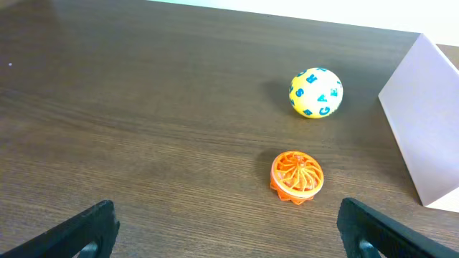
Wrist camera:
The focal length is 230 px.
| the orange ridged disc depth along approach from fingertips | 11.6 cm |
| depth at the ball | 27.6 cm |
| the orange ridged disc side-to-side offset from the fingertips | 6.7 cm to the right |
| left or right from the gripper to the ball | right |
